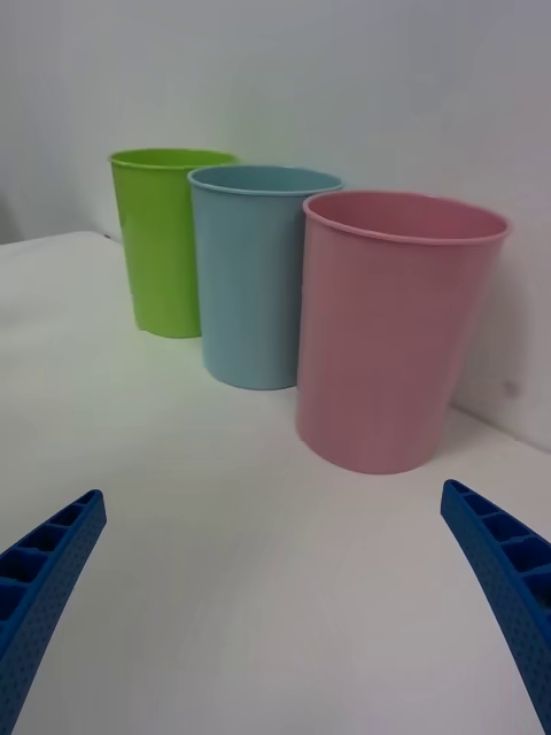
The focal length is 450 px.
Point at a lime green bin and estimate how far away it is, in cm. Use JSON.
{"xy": [154, 198], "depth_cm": 52.0}
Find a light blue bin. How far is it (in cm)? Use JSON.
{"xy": [249, 238], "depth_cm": 42.7}
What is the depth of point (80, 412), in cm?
48.0
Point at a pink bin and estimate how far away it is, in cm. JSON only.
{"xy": [389, 307], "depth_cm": 32.8}
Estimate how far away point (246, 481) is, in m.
0.407
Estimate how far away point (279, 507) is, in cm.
38.4
